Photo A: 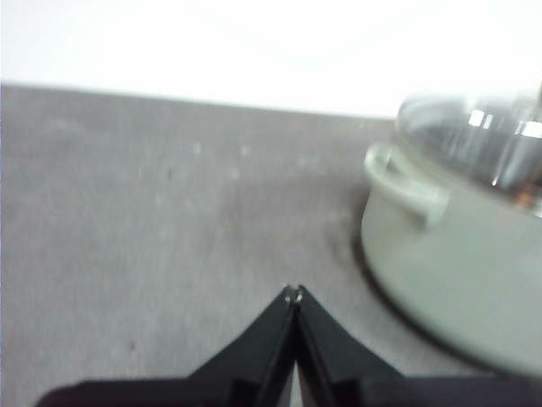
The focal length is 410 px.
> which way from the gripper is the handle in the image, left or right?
Right.
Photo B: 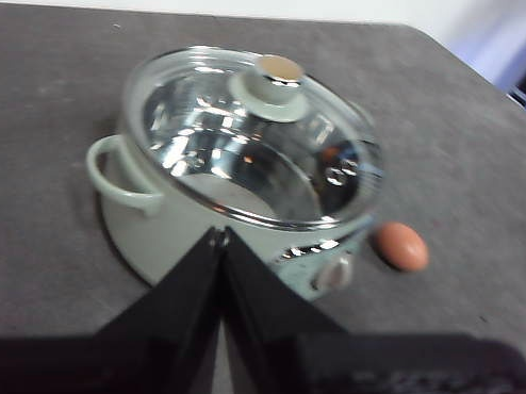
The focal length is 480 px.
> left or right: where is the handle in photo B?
Left.
